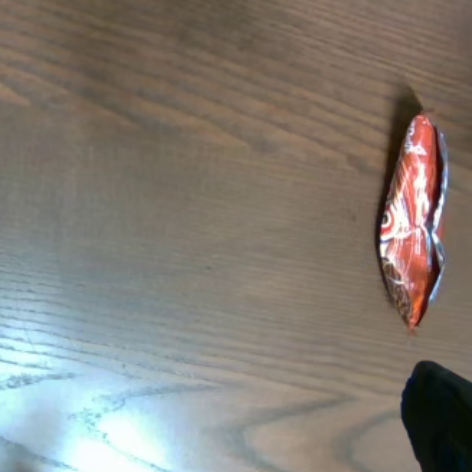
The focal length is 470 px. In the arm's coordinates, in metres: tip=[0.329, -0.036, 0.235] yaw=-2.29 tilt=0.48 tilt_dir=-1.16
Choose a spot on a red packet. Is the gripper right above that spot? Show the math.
Red packet: at (410, 222)
Going straight down, the gripper lands at: (102, 259)
Gap right in the picture ≈ 0.236 m
Gap up in the picture ≈ 0.028 m
Picture right, in the arm's axes = (cos(yaw), sin(yaw)) = (cos(-2.29), sin(-2.29)) = (-0.659, -0.752)
Picture up, in the arm's axes = (-sin(yaw), cos(yaw)) = (0.752, -0.659)
Move = gap right × picture right + gap up × picture up = 0.236 × (-0.659, -0.752) + 0.028 × (0.752, -0.659) = (-0.134, -0.196) m
New position = tip + move = (0.329, -0.036) + (-0.134, -0.196) = (0.195, -0.232) m
Length of the move = √((-0.134)² + (-0.196)²) = 0.237 m
Lined up (within 0.02 m)? 0.237 ≥ 0.02, so no
